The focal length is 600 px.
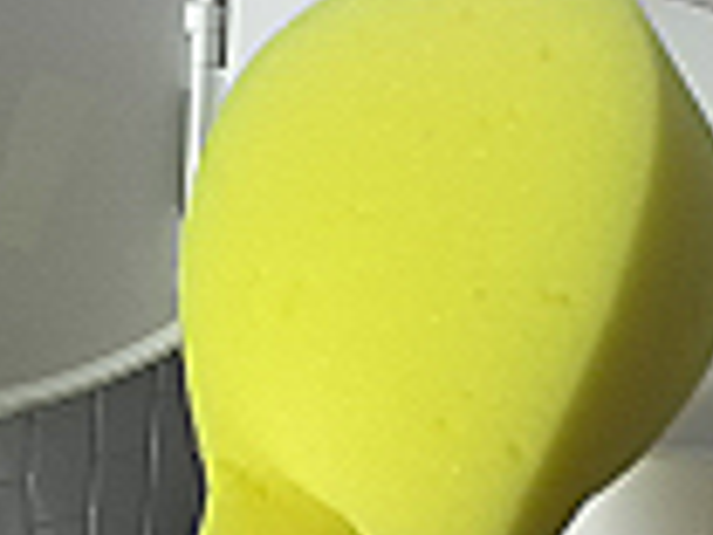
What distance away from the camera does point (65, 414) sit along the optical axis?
76.3cm

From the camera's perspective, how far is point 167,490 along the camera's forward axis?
89.0cm

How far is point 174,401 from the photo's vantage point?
33.79 inches

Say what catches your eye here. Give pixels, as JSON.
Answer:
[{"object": "soft bright yellow sponge", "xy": [449, 284]}]

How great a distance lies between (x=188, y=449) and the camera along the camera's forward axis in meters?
0.890
